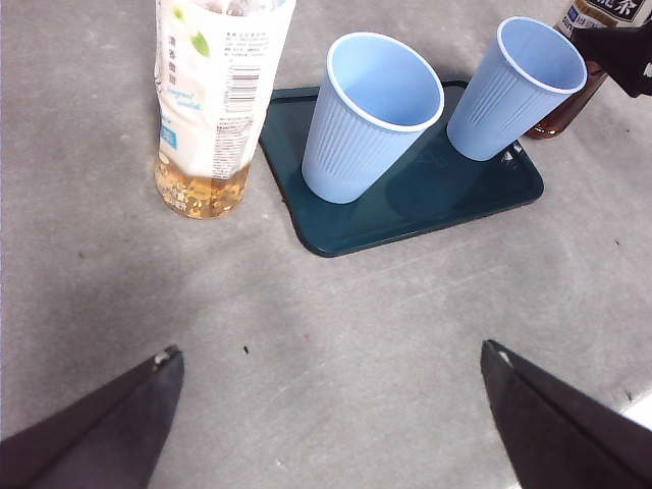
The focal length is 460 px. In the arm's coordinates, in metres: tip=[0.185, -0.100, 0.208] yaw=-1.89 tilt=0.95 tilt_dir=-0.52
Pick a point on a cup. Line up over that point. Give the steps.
Cup: pixel (381, 94)
Where the gripper would land: (246, 461)
Error right in the image ≈ 0.065 m
Error up in the image ≈ 0.245 m
Image right, in the arm's axes = (cos(yaw), sin(yaw)) = (cos(-1.89), sin(-1.89)) = (-0.314, -0.949)
Image up, in the arm's axes = (-sin(yaw), cos(yaw)) = (0.949, -0.314)
Move = error right × image right + error up × image up = 0.065 × (-0.314, -0.949) + 0.245 × (0.949, -0.314) = (0.212, -0.139) m
New position = tip + move = (0.185, -0.100) + (0.212, -0.139) = (0.397, -0.239) m
Length of the move = √(0.212² + (-0.139)²) = 0.254 m
Already lined up (within 0.02 m)? 0.254 ≥ 0.02, so no
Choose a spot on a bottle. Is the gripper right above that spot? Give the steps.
Bottle: pixel (218, 46)
Where the gripper would land: (246, 461)
Error right in the image ≈ -0.049 m
Error up in the image ≈ 0.151 m
Image right, in the arm's axes = (cos(yaw), sin(yaw)) = (cos(-1.89), sin(-1.89)) = (-0.314, -0.949)
Image up, in the arm's axes = (-sin(yaw), cos(yaw)) = (0.949, -0.314)
Move = error right × image right + error up × image up = -0.049 × (-0.314, -0.949) + 0.151 × (0.949, -0.314) = (0.159, -0.001) m
New position = tip + move = (0.185, -0.100) + (0.159, -0.001) = (0.344, -0.101) m
Length of the move = √(0.159² + (-0.001)²) = 0.159 m
Lined up (within 0.02 m)? 0.159 ≥ 0.02, so no
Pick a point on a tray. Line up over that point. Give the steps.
Tray: pixel (435, 188)
Where the gripper would land: (246, 461)
Error right in the image ≈ 0.152 m
Error up in the image ≈ 0.239 m
Image right, in the arm's axes = (cos(yaw), sin(yaw)) = (cos(-1.89), sin(-1.89)) = (-0.314, -0.949)
Image up, in the arm's axes = (-sin(yaw), cos(yaw)) = (0.949, -0.314)
Move = error right × image right + error up × image up = 0.152 × (-0.314, -0.949) + 0.239 × (0.949, -0.314) = (0.179, -0.219) m
New position = tip + move = (0.185, -0.100) + (0.179, -0.219) = (0.364, -0.319) m
Length of the move = √(0.179² + (-0.219)²) = 0.283 m
Already lined up (within 0.02 m)? 0.283 ≥ 0.02, so no
